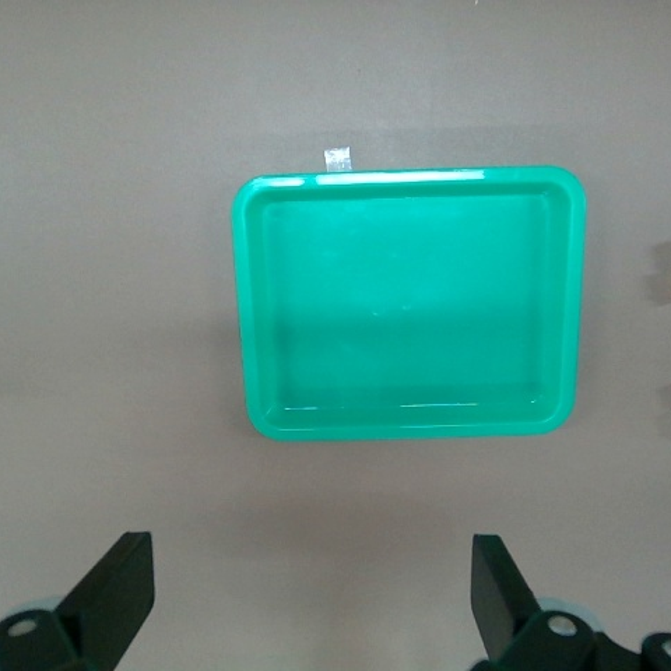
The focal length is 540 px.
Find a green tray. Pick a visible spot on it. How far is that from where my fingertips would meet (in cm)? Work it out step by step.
Where the fingertips would meet: pixel (314, 546), depth ≈ 16.4 cm
Green tray: pixel (410, 297), depth ≈ 54.8 cm
Ahead = object depth - fingertip depth = 54.8 - 16.4 = 38.4 cm
Right of the fingertips ≈ 7.3 cm
Down from the fingertips ≈ -10.7 cm
Distance = √(ahead² + right² + down²) = √(38.4² + 7.3² + (-10.7)²) = 40.5 cm
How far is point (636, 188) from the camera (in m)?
0.52
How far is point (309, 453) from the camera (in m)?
0.59
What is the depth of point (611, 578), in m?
0.62
